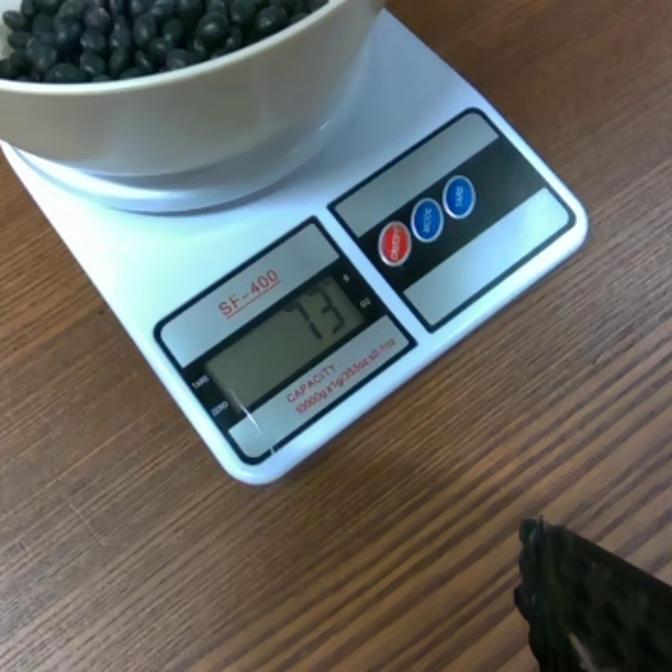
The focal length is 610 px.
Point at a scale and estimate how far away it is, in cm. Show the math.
Pixel: (292, 292)
Endpoints: (122, 323), (462, 80)
Size in the image = sqrt((462 - 122)^2 + (323 - 80)^2) = 418 px
Real size: about 15.0 cm
Distance from the camera = focal length * real size / size in the image = 610 * 15.0 / 418 = 21.9 cm
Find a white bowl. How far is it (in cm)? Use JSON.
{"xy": [159, 124], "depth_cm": 14.4}
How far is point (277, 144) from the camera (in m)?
0.18
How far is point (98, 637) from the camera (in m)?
0.19
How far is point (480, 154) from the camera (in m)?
0.21
